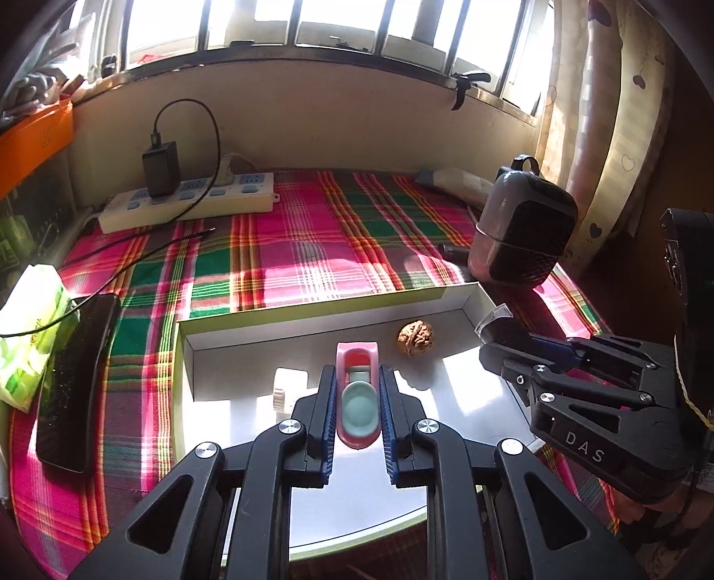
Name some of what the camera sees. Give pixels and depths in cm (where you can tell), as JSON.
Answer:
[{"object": "teal oval inset", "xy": [357, 402], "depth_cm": 10.1}, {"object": "white shallow box", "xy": [312, 307], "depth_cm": 18.3}, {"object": "phone", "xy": [76, 379]}, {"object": "walnut", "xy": [415, 337], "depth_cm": 19.1}, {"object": "small white spool", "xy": [286, 388], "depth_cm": 14.5}, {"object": "green tissue pack", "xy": [31, 325]}]

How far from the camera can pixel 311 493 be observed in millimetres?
129

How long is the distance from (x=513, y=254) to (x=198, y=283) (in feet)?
1.01

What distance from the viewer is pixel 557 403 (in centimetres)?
8.6

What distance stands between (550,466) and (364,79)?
0.54 meters

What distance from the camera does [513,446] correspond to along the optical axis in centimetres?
6.2

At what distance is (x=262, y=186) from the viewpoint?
1.012 ft

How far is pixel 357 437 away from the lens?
95 mm

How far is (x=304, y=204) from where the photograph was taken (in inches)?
13.42

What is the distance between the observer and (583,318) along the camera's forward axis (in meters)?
0.29

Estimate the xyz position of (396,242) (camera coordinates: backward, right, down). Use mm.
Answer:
(-314, 46, -72)

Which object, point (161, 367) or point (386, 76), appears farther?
point (386, 76)

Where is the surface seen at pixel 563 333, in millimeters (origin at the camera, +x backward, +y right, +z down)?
(-262, 249, 36)

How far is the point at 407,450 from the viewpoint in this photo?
70 mm

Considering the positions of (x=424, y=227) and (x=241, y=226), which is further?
(x=424, y=227)

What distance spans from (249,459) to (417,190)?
469mm

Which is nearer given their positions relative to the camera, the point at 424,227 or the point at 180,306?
the point at 180,306

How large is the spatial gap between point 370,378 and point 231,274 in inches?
7.17
